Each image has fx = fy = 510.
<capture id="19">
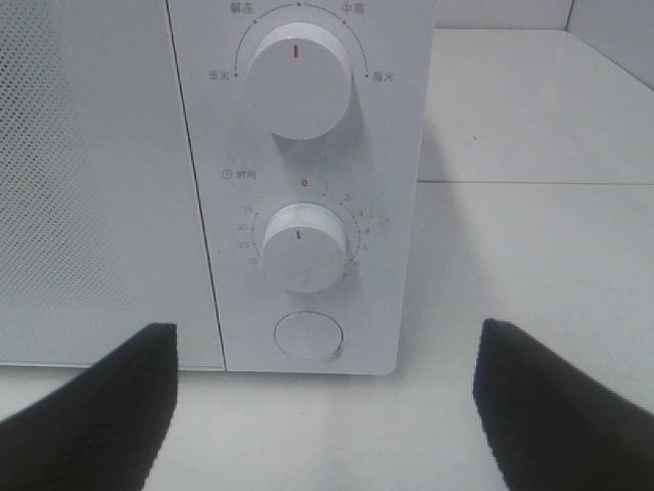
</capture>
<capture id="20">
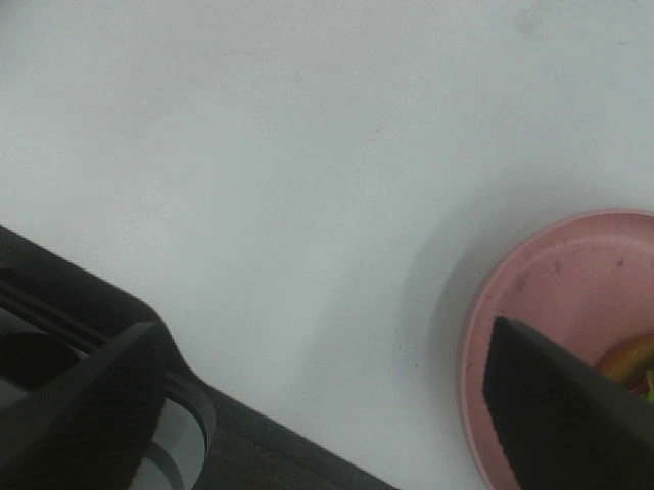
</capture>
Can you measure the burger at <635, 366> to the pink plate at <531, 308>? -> 0.07 m.
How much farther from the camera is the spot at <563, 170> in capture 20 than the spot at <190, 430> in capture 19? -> 0.05 m.
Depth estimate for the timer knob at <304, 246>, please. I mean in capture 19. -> 0.22 m.
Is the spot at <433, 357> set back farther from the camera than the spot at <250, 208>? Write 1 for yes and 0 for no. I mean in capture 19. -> 1
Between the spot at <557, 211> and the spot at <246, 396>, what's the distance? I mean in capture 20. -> 0.22 m.
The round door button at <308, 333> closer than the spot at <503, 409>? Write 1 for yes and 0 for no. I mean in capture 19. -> 0
